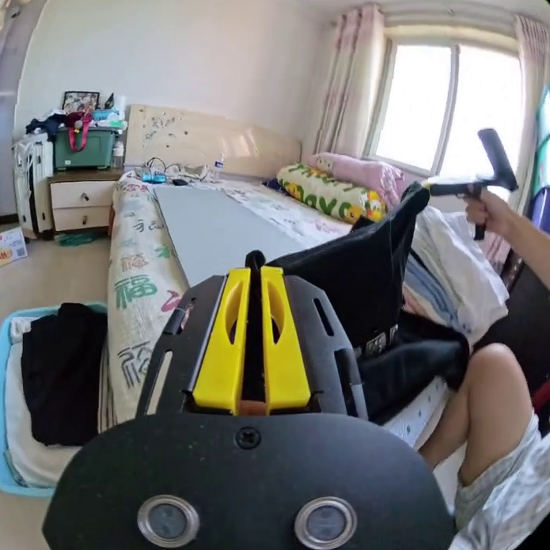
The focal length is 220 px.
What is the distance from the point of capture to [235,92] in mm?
1749

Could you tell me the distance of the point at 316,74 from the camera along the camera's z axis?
6.398 ft

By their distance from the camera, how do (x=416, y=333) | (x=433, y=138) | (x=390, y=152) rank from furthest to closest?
(x=390, y=152) > (x=433, y=138) > (x=416, y=333)

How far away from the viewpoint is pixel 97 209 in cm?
116.6

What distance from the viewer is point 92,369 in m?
0.380

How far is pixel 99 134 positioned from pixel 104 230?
73.6cm

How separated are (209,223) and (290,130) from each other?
2.239 meters

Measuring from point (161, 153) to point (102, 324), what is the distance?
171.3 cm

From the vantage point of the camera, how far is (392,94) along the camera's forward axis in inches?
66.21

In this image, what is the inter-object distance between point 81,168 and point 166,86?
1.048 meters

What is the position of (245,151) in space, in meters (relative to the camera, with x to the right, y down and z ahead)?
(-0.292, -1.309, 2.120)

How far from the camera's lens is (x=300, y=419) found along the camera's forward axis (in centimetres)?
5.2

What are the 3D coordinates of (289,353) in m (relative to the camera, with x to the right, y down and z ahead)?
(0.005, 0.028, 0.076)

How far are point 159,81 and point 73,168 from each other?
42.02 inches

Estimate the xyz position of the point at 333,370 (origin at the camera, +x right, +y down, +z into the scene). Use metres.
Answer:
(0.020, 0.032, 0.070)

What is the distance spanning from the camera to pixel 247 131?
6.680 feet

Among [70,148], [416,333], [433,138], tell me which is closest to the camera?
[416,333]

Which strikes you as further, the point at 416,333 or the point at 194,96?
the point at 194,96

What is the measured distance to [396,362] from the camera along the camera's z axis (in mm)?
283

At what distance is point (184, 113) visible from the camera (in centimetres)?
158.9

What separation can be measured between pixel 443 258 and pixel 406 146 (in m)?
1.932

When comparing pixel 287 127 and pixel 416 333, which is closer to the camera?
pixel 416 333

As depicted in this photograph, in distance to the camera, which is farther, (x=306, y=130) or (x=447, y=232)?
(x=306, y=130)
